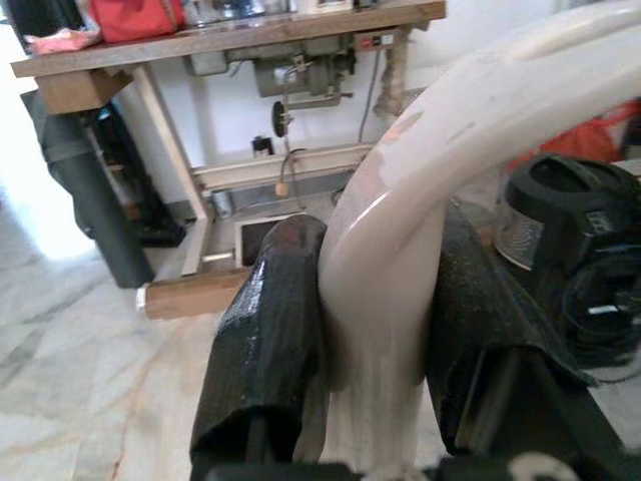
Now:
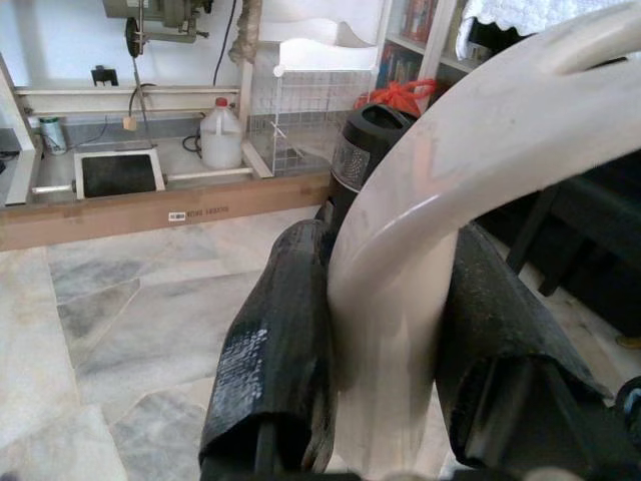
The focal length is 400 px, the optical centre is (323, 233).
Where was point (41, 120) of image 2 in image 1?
[212, 191]
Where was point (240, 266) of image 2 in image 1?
hidden
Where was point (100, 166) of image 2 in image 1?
[256, 234]
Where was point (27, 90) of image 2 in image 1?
[201, 170]
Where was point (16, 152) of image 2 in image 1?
[194, 219]
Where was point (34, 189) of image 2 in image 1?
[204, 258]
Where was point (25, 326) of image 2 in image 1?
[188, 397]
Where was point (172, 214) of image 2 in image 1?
hidden
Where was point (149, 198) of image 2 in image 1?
hidden
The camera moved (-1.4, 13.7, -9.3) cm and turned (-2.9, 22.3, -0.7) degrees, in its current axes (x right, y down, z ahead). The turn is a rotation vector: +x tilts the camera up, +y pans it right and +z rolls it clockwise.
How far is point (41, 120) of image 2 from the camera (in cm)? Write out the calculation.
Match in image 1: (212, 191)
Lens distortion: small
With the camera's turn undone = (212, 191) rotated by (2.9, -22.3, 0.7) degrees = (12, 156)
Shift in y = 156 - 120 = 36 px
Pixels from centre = 156 - 233 = -77 px
Depth = (focal length * move down - pixels from centre * move ahead) / shift = (400 * 13.7 - (-77) * (-9.3)) / 36 = (5480 - 716.1) / 36 = 4763.9 / 36 = 132.3 cm
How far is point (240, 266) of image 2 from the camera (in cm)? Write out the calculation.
Match in image 1: hidden, so can't triangulate
Depth by eye ~ 109.3 cm
